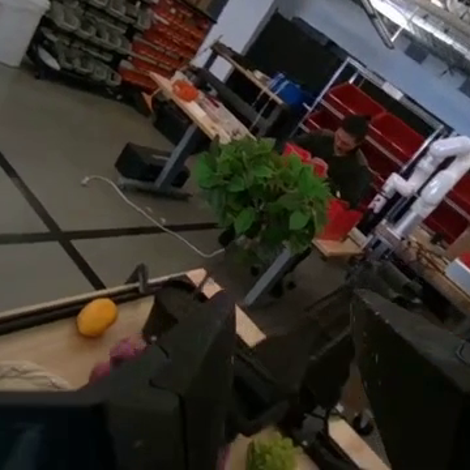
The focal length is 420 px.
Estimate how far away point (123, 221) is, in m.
2.774
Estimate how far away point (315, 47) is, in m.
5.208
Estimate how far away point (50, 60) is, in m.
3.849
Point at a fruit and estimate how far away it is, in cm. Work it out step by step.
Pixel: (97, 315)
Opposite edges: (80, 333), (111, 302)
Apparent size = sqrt((111 - 80)^2 + (333 - 302)^2) = 44 px
Physical size: about 6.9 cm
Distance = focal length * physical size / apparent size = 420 * 6.9 / 44 = 65.9 cm
